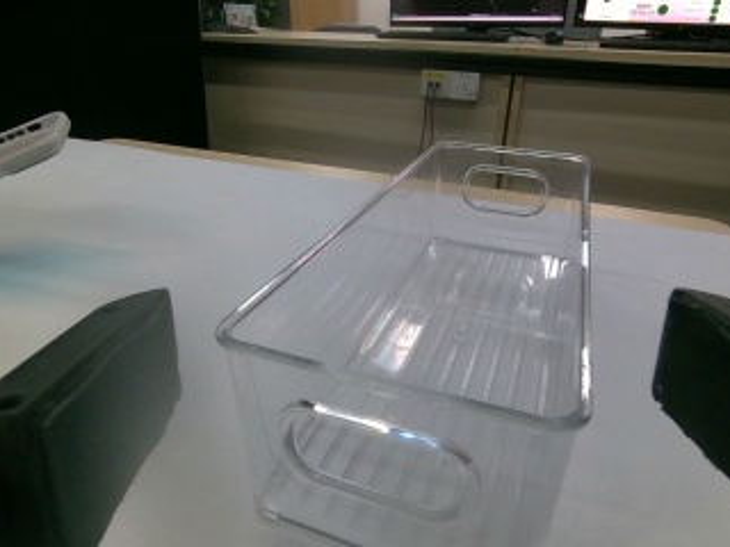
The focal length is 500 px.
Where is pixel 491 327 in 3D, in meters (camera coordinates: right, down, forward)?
(0.070, 0.029, 0.271)

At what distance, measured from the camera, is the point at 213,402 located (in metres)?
0.22

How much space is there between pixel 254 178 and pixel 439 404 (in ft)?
1.36

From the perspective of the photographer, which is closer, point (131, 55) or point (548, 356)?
point (548, 356)

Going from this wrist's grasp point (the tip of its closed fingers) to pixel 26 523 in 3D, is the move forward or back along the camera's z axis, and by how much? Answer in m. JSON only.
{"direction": "back", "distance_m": 0.055}

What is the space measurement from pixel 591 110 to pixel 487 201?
4.011ft

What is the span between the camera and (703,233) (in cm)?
38.6

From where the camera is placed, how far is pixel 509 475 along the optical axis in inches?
4.70

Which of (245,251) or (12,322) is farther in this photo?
(245,251)

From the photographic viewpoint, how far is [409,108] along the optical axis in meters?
1.50

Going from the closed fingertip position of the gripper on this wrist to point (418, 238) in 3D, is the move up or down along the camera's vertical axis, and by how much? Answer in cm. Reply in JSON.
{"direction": "up", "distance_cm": 3.0}

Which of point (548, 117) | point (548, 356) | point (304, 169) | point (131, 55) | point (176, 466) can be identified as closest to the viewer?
point (176, 466)

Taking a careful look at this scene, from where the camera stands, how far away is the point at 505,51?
1.34m

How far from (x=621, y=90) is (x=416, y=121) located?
569 mm

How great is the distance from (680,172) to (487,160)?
130.5 cm

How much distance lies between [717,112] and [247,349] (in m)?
1.53

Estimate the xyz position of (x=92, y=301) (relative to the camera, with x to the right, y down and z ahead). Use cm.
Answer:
(-15.9, 1.7, 29.1)

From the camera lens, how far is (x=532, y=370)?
0.24 metres

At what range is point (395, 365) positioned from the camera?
0.24m

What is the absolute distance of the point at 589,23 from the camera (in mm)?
1532

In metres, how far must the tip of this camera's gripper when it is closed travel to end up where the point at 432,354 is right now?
0.14

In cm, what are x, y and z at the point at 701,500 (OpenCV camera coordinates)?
(12.1, 8.2, 17.6)

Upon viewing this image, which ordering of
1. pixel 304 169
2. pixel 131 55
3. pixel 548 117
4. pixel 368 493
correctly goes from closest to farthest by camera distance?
1. pixel 368 493
2. pixel 304 169
3. pixel 131 55
4. pixel 548 117

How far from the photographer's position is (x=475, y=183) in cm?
34.4

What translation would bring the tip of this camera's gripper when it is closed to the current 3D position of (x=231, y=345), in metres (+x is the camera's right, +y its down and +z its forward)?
(-0.046, 0.013, 0.023)

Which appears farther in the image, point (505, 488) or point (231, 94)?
point (231, 94)
